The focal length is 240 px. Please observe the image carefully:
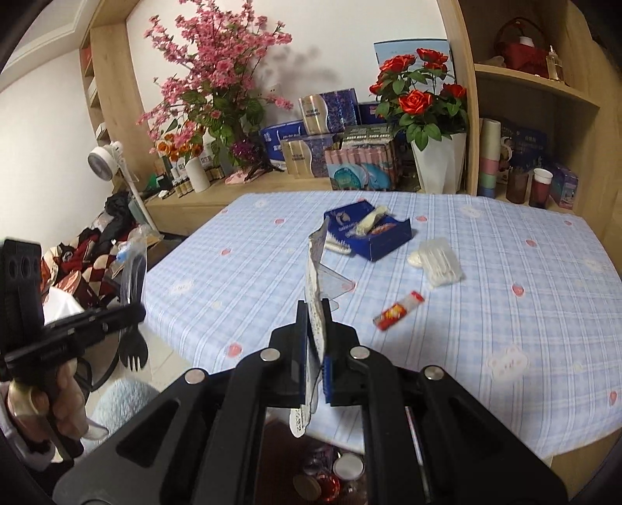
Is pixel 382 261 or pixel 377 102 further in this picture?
pixel 377 102

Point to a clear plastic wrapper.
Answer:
[131, 267]

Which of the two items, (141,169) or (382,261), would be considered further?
(141,169)

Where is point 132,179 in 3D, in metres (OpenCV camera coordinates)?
(-1.324, -0.514, 1.349)

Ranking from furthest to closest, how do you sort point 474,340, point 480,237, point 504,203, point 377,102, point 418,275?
point 377,102 → point 504,203 → point 480,237 → point 418,275 → point 474,340

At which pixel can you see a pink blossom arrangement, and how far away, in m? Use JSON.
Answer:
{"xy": [218, 78], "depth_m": 0.542}

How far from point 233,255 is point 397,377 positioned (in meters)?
0.521

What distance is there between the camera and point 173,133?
1.099 m

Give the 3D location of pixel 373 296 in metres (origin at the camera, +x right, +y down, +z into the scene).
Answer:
(0.096, 0.074, 0.358)

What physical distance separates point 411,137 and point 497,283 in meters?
0.376

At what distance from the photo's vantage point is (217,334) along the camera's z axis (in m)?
0.356

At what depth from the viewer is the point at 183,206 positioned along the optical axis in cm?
118.9

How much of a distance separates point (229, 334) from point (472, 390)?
358 mm

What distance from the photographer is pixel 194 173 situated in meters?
1.177

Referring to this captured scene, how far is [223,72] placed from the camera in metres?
0.557

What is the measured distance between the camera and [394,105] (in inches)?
19.65

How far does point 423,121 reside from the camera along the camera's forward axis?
479 mm

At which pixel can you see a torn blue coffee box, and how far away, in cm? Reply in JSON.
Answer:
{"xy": [384, 237], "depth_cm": 41.1}

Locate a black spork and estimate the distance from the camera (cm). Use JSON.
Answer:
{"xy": [133, 351], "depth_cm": 15.1}

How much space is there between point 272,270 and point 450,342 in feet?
1.115

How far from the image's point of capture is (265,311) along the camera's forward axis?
380mm
